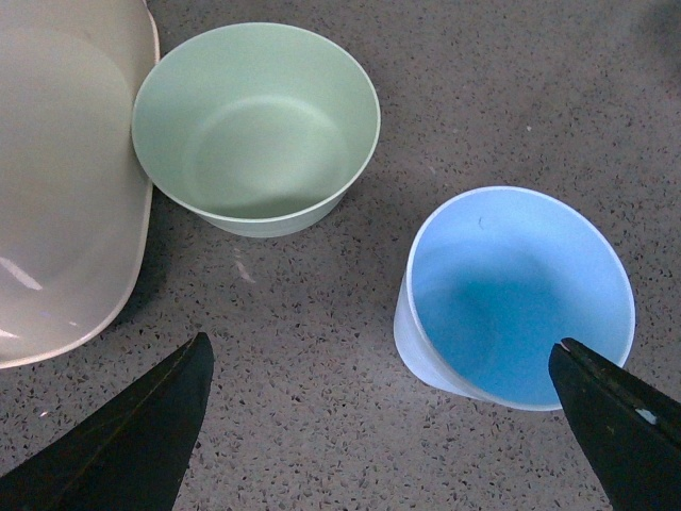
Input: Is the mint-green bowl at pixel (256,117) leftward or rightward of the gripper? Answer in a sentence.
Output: The mint-green bowl at pixel (256,117) lies to the gripper's left.
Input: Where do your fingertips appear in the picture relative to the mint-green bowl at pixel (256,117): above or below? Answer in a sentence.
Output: In the picture, the fingertips are below the mint-green bowl at pixel (256,117).
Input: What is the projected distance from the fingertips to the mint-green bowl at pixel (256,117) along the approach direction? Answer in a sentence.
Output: Looking down the gripper's axis, the fingertips are behind the mint-green bowl at pixel (256,117) by 18.9 centimeters.
